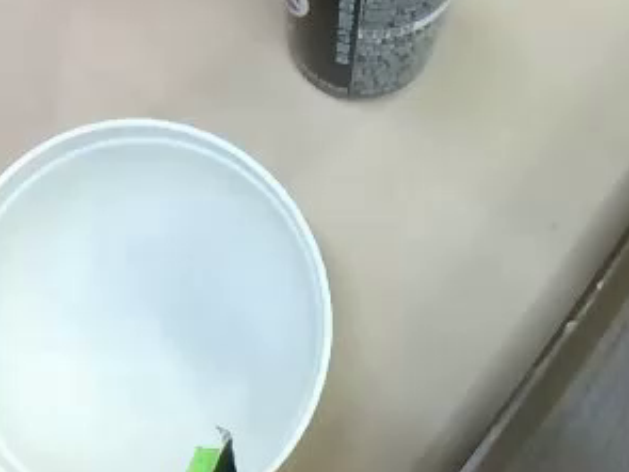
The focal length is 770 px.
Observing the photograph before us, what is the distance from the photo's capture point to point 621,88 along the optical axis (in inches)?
10.30

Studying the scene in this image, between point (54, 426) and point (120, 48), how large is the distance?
132 mm

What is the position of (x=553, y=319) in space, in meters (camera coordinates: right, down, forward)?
(0.079, 0.028, 0.248)

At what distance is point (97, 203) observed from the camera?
0.244 meters

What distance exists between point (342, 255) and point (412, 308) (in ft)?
0.095

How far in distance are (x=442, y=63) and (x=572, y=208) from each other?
0.068 metres

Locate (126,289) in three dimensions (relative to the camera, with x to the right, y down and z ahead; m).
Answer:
(-0.062, 0.017, 0.251)

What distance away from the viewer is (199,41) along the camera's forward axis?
26.9cm

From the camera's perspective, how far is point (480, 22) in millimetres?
267

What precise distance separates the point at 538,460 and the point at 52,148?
0.177 meters

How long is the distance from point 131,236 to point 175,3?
0.283 ft

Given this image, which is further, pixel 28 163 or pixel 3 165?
pixel 3 165

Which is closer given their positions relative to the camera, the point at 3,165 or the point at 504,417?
the point at 504,417

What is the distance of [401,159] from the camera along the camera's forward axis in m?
0.259

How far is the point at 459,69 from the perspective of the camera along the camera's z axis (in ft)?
0.867

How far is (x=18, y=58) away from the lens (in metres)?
0.270

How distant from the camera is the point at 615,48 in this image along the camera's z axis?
265 millimetres

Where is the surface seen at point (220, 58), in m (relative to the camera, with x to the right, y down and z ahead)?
(-0.034, -0.062, 0.267)

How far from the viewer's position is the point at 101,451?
9.42 inches
